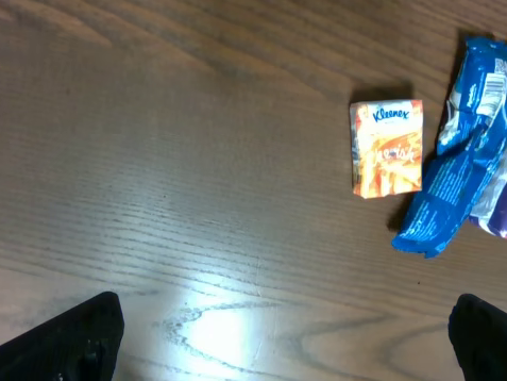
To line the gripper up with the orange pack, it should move 3.0 inches right and 0.2 inches up.
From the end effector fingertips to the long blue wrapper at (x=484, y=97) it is 10.1 inches.
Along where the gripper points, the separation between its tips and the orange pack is 7.3 inches.
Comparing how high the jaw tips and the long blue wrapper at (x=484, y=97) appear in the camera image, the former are lower.
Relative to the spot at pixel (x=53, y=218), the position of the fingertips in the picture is lower.
